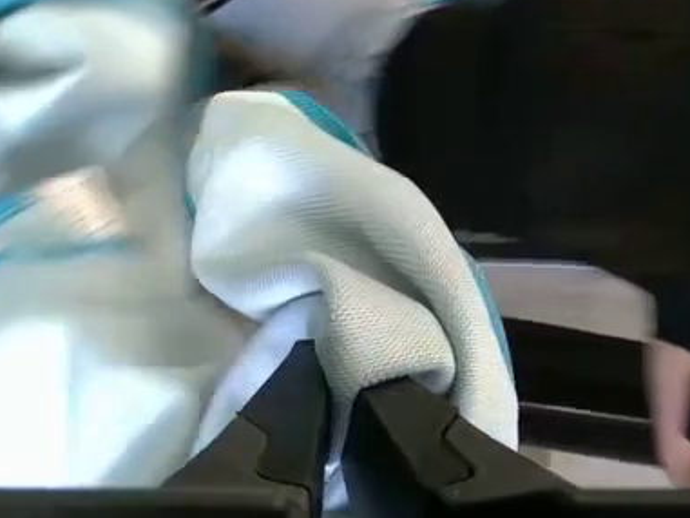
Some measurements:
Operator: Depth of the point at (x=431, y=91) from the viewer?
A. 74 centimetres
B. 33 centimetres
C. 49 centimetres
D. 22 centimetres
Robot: A
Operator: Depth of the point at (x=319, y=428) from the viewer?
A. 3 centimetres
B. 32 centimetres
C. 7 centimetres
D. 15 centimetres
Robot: C
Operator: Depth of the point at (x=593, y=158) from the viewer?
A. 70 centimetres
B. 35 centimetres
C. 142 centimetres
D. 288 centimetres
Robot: A
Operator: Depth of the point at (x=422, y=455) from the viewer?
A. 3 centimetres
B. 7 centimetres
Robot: B
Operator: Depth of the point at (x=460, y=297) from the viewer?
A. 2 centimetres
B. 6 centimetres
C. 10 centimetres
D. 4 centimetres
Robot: C
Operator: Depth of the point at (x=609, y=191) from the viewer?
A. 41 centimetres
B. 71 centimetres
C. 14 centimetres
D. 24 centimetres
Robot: B
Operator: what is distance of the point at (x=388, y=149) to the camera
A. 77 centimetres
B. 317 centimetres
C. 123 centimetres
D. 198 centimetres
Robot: A
